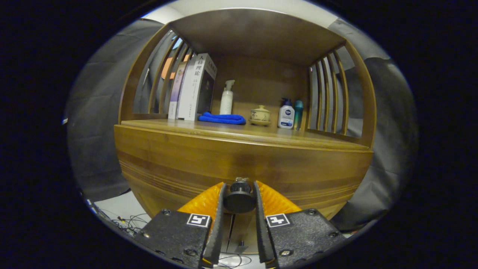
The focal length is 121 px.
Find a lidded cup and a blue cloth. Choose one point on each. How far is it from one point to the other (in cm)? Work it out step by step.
Lidded cup: pixel (260, 114), depth ≈ 40.8 cm
Blue cloth: pixel (221, 119), depth ≈ 34.8 cm
Gap in the image plane ≈ 12.6 cm
Depth gap = 40.8 − 34.8 = 6.0 cm
Total distance = √(gap in the image plane² + depth gap²) = √(12.6² + 6.0²) = 14.0 cm
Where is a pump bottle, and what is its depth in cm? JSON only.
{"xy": [226, 97], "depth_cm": 43.2}
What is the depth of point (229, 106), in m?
0.44
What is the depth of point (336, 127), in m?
0.28
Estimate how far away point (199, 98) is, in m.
0.34
